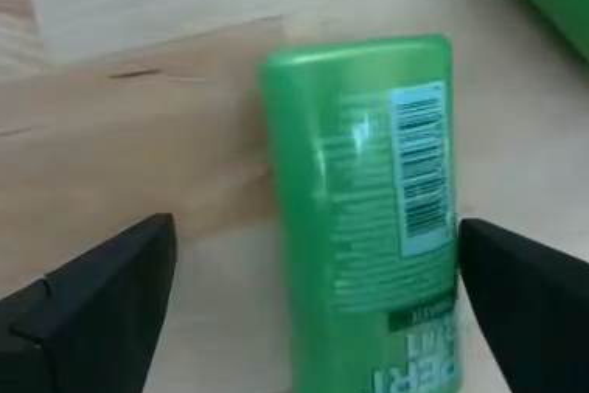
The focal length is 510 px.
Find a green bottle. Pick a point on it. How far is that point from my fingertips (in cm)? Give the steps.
Where the fingertips would meet: at (318, 237), depth: about 11.0 cm
Green bottle: at (355, 95), depth: about 8.8 cm
Ahead = object depth - fingertip depth = 8.8 - 11.0 = -2.2 cm
Right of the fingertips: about 0.4 cm
Down from the fingertips: about -2.8 cm
Distance = sqrt(ahead^2 + right^2 + down^2) = sqrt((-2.2)^2 + 0.4^2 + (-2.8)^2) = 3.6 cm
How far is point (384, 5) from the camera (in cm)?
11.4
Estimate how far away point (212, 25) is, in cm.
10.6
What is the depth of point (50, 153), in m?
0.103
